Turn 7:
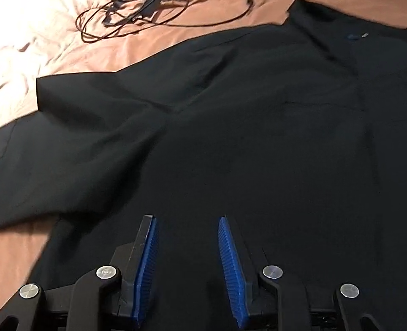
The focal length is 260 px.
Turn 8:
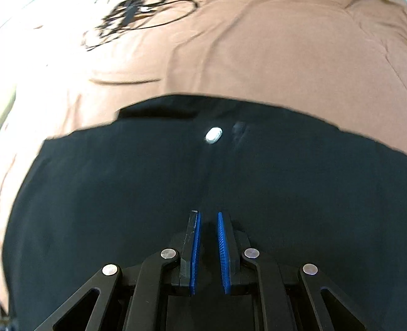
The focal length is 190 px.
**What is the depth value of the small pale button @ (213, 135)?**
14.4 centimeters

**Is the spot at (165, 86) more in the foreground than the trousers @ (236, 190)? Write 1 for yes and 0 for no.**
0

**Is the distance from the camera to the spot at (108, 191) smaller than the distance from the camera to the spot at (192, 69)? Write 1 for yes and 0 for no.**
1

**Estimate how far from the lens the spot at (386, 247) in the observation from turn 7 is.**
14.7 centimeters

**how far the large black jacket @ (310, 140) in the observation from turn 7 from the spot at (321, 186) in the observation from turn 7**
4.5 centimeters

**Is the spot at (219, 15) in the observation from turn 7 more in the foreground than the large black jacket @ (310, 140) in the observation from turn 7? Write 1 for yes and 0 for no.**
0

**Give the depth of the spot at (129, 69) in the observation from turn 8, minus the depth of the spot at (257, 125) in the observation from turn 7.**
5.1 centimeters

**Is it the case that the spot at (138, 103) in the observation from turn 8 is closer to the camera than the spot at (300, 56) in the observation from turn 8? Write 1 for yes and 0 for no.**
1

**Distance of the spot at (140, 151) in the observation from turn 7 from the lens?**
22.3 centimeters

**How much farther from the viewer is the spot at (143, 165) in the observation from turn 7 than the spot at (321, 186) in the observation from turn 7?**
3.2 centimeters

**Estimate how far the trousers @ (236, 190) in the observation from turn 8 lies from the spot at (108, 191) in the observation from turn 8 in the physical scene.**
9.7 centimeters

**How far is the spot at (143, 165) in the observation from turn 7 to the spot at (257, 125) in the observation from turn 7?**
10.6 centimeters

